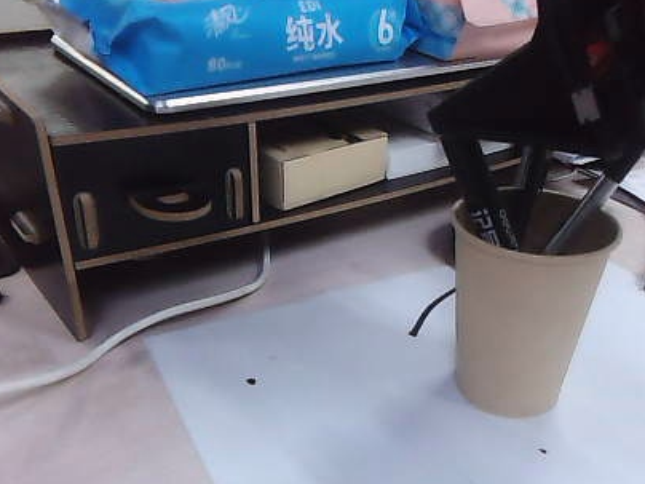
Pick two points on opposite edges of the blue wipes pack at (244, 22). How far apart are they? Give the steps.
Real size ≈ 21.2 cm
Endpoints: (56, 29), (418, 17)
Size in the image = √((418 - 56)² + (29 - 17)²) = 362 px
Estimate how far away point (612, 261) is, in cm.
50.0
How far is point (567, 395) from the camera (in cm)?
37.0
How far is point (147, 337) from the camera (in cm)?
39.4
